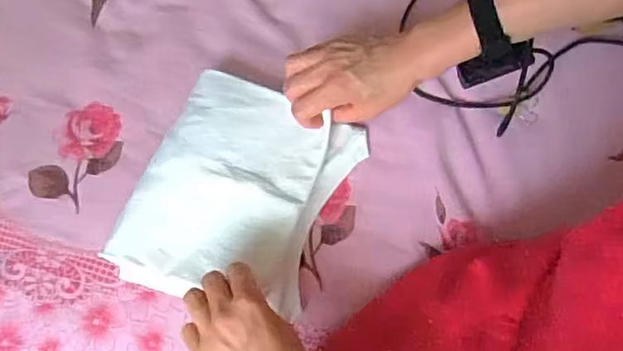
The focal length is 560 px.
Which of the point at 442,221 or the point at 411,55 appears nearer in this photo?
the point at 411,55

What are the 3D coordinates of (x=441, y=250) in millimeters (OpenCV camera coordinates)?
(134, 77, 573)

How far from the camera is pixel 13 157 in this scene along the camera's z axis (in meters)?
0.63

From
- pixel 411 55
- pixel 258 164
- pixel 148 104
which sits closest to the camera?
pixel 411 55

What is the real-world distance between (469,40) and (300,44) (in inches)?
9.51

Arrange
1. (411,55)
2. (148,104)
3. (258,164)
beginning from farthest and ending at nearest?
(148,104) → (258,164) → (411,55)

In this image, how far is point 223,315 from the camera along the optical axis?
1.455ft

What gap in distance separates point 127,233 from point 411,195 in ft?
0.95

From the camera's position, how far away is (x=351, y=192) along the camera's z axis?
23.18 inches

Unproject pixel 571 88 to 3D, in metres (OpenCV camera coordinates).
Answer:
(0.286, -0.096, 0.614)

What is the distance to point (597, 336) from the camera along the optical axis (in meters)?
0.28

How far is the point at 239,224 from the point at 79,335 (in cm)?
18.9

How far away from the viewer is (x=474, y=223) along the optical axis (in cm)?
57.8

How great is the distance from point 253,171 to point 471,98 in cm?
25.4

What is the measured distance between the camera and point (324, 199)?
58.5 cm

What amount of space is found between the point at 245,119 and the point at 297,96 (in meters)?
0.07

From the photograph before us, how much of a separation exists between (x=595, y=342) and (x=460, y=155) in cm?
33.1

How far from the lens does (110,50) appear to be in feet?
2.25

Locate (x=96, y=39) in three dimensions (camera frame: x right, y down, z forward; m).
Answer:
(-0.268, -0.170, 0.695)

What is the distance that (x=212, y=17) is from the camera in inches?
27.31

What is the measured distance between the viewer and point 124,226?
54.9 centimetres

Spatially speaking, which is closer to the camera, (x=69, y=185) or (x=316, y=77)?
(x=316, y=77)

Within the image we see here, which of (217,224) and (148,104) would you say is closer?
(217,224)
